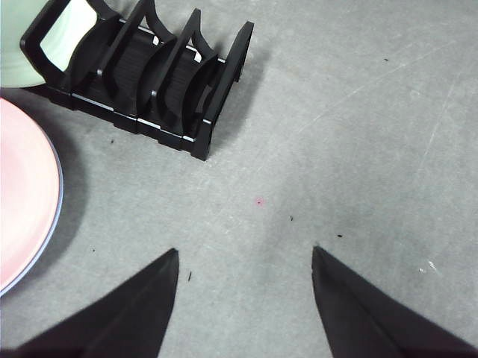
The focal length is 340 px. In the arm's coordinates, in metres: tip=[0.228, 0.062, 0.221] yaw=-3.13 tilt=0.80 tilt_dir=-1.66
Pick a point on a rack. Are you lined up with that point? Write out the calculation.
Rack: pixel (157, 83)
Where the gripper would land if lowered vertically: (218, 301)
Gap right in the picture ≈ -0.063 m
Gap up in the picture ≈ 0.164 m
Picture right, in the arm's axes = (cos(yaw), sin(yaw)) = (cos(-3.13), sin(-3.13)) = (-1.000, -0.012)
Picture up, in the arm's axes = (-sin(yaw), cos(yaw)) = (0.012, -1.000)
Move = gap right · picture right + gap up · picture up = -0.063 · (-1.000, -0.012) + 0.164 · (0.012, -1.000) = (0.065, -0.163) m
New position = tip + move = (0.228, 0.062) + (0.065, -0.163) = (0.293, -0.101) m
Distance to move = √(0.065² + (-0.163)²) = 0.175 m
Lined up (within 0.02 m)? 0.175 ≥ 0.02, so no
